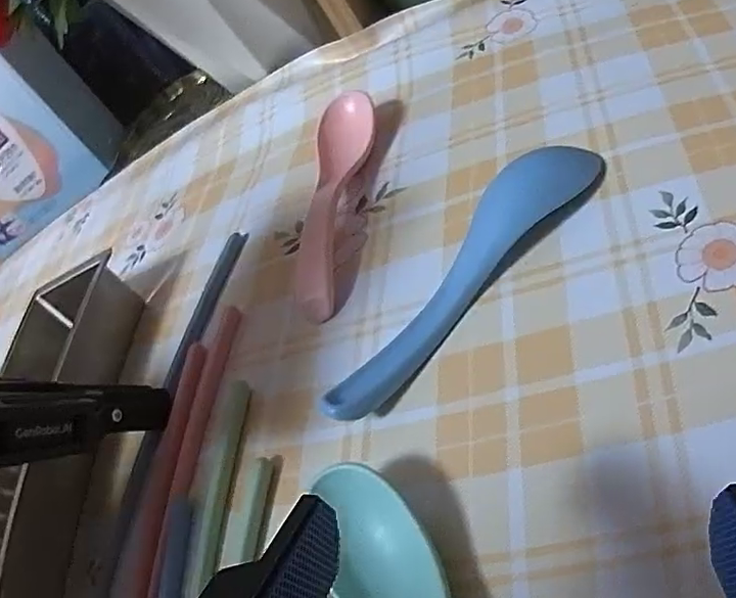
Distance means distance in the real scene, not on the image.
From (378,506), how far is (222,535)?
0.273 feet

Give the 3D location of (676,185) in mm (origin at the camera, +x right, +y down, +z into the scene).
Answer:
(113, -45, 215)

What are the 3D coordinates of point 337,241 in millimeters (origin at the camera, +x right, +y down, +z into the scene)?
(-14, -26, 294)

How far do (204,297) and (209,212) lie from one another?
9.1cm

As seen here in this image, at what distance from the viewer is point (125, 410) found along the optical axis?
25.8cm

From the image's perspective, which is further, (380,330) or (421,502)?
(380,330)

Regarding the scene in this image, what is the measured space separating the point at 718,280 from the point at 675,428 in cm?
5.5

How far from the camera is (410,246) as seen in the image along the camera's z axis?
27.1cm

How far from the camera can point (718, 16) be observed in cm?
26.9

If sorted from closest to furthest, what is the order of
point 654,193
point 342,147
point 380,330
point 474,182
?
point 654,193 < point 380,330 < point 474,182 < point 342,147

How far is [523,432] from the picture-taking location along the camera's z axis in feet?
0.62

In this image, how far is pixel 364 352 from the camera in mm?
247

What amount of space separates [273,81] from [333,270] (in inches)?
9.67

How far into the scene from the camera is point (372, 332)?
0.826ft

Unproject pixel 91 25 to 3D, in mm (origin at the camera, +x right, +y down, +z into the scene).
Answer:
(-343, -320, 650)

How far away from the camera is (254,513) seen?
8.78 inches

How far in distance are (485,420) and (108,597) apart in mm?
190

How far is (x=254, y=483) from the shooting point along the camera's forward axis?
231mm

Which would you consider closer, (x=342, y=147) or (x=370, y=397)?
(x=370, y=397)

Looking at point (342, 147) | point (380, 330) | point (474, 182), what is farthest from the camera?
point (342, 147)

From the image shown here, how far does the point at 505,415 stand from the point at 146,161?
1.464ft

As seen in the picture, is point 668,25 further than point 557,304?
Yes

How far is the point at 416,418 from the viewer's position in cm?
21.4
